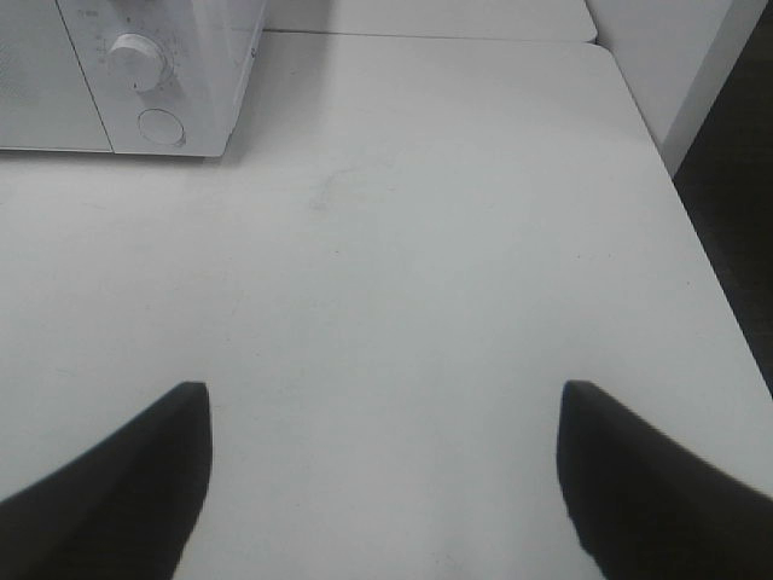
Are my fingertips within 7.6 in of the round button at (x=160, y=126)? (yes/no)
no
